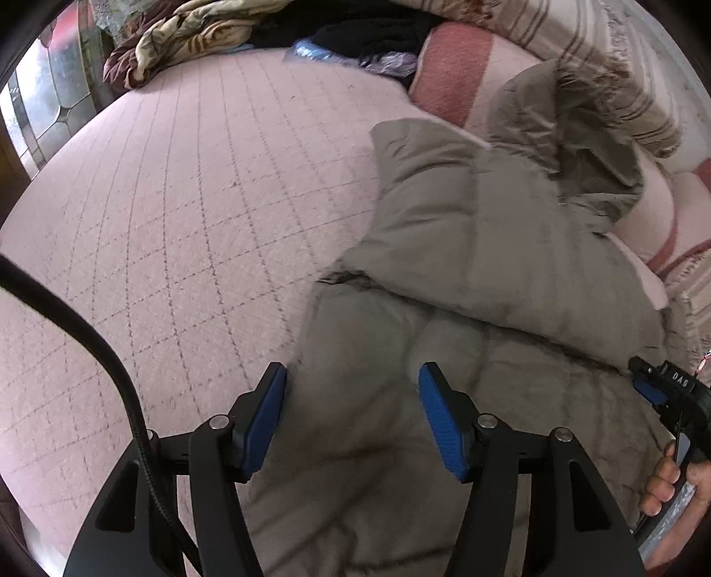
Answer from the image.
Operator: Looking at this photo, what's the depth of pixel column 170, row 117 in cm?
Robot: Maybe 23.0 centimetres.
Operator: Looking at this photo, what's the depth of the grey-green padded jacket at column 480, row 275 in cm?
Robot: Maybe 13.6 centimetres.
Operator: Looking at this photo, what's the depth of the pink quilted bed at column 177, row 213 in cm?
Robot: Maybe 17.4 centimetres.
Operator: Looking at this photo, what's the depth of pixel column 374, row 463 in cm?
Robot: Maybe 10.6 centimetres.
Operator: Looking at this photo, what's the depth of pixel column 247, row 385 in cm?
Robot: Maybe 13.7 centimetres.
Operator: Looking at this photo, what's the depth of pixel column 357, row 235 in cm?
Robot: Maybe 19.9 centimetres.
Operator: How far does pixel column 320, row 218 lie from the point of view of this shot in cm?
Robot: Close to 19.8 centimetres.
Operator: i need the depth for pixel column 223, row 429
Measure in cm.
Robot: The camera is 6.9 centimetres from pixel column 223, row 429.
